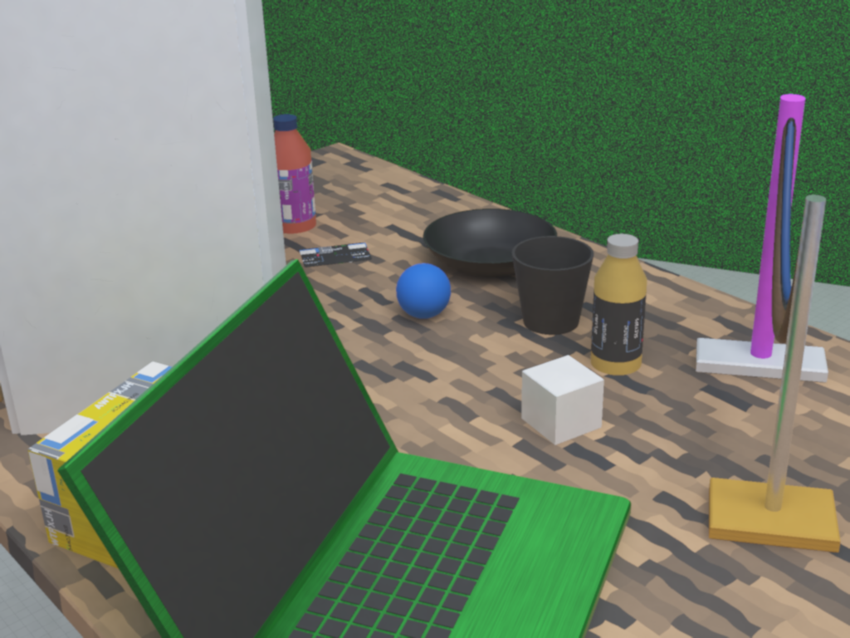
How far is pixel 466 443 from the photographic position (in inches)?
43.15

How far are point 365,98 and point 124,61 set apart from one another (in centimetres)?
274.1

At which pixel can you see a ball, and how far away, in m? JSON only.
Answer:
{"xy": [423, 291], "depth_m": 1.280}

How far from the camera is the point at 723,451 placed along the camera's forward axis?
107.2 cm

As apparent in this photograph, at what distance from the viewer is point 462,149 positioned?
3621mm

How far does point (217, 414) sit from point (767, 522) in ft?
1.494

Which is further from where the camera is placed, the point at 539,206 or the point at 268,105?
the point at 539,206

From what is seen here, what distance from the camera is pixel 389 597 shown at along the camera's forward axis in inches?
35.09

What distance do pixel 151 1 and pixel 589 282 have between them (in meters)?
0.644

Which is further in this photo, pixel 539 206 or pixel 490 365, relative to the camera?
pixel 539 206

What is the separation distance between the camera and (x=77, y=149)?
100.3 centimetres

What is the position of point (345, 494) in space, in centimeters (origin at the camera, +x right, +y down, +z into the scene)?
(-6.7, 14.8, 98.3)

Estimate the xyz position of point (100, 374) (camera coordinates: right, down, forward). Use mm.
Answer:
(-310, 53, 1107)

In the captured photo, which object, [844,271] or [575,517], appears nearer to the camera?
[575,517]

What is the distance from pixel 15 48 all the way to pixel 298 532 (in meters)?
0.459

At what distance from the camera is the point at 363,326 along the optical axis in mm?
1306

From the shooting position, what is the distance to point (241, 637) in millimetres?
836

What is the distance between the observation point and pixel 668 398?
115.6cm

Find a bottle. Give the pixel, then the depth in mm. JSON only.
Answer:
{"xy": [618, 309], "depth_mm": 1162}
